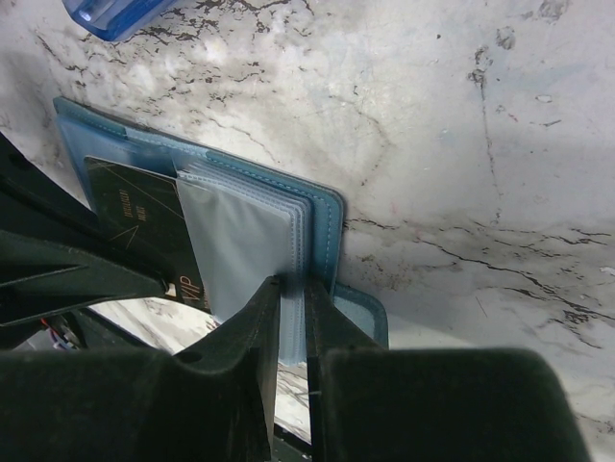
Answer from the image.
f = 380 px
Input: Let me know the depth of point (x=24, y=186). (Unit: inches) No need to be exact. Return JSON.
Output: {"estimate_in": 6}
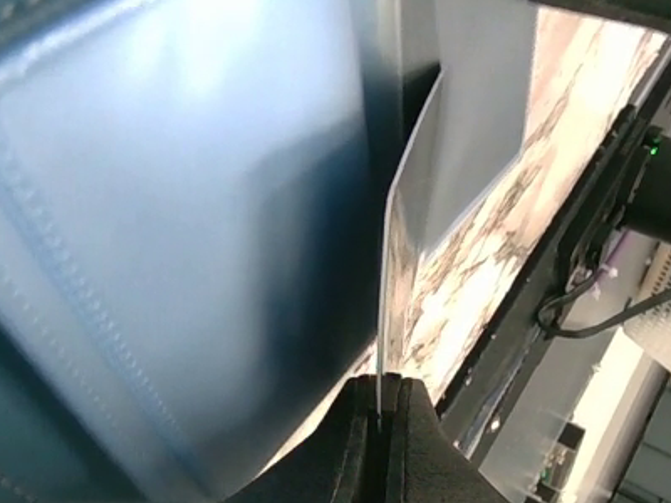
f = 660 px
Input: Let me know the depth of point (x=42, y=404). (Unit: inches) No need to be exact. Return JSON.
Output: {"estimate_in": 3}
